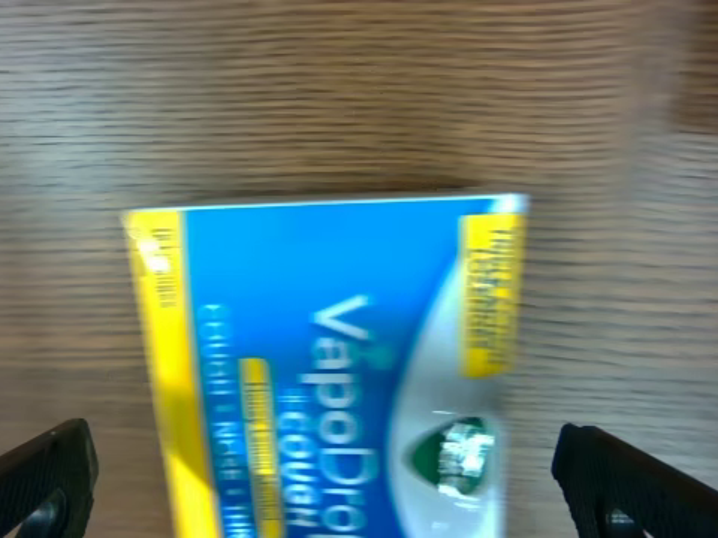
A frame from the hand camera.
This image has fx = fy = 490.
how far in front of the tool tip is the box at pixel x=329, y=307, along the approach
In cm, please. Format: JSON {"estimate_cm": 1.5}
